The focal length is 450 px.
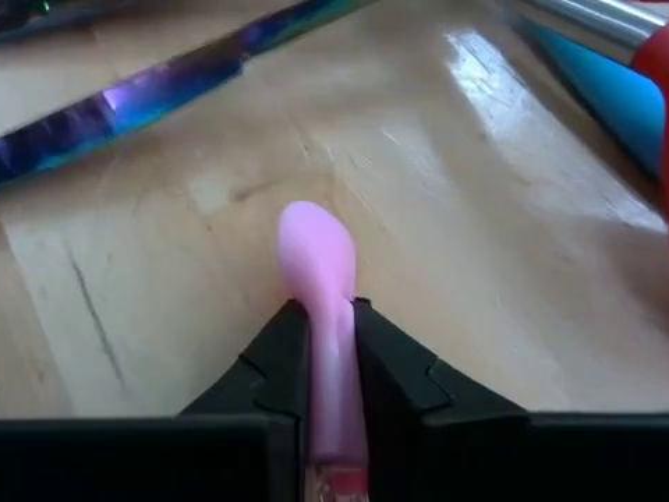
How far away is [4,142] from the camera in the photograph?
109 mm

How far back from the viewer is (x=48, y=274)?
10.0cm

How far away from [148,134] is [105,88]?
2.2 cm

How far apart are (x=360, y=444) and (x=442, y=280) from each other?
0.055 meters

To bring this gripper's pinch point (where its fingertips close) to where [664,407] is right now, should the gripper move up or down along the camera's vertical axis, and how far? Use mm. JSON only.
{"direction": "down", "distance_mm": 21}

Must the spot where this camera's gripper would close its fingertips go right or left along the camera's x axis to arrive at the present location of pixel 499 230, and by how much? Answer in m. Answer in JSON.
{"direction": "right", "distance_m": 0.048}

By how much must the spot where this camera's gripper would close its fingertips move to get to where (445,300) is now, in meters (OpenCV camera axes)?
(0.029, -0.006, 0.014)

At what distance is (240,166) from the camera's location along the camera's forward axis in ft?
0.415

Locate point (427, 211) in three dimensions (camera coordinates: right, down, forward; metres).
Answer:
(0.026, -0.011, 0.135)

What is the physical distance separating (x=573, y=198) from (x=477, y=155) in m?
0.033

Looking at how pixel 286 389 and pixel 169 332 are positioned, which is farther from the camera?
pixel 169 332

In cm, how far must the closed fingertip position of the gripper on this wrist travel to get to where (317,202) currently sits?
3.7

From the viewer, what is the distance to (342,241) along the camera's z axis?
0.368ft

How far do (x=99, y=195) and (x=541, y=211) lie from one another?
128 millimetres

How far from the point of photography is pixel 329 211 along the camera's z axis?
12.6 cm

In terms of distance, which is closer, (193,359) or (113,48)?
(193,359)

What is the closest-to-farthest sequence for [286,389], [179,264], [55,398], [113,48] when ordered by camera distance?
[286,389] < [55,398] < [179,264] < [113,48]

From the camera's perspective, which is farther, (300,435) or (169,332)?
(169,332)

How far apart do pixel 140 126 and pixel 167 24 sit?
48 mm

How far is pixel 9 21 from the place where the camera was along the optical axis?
13.2 centimetres

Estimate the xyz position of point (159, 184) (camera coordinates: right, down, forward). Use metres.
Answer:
(-0.047, -0.018, 0.118)

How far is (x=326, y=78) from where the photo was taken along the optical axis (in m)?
0.151

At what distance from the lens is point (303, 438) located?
77mm

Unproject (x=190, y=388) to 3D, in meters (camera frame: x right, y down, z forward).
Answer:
(-0.032, 0.030, 0.096)

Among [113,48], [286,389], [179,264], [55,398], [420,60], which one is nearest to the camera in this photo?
[286,389]

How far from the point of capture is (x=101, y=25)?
0.461ft

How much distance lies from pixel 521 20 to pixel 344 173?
115mm
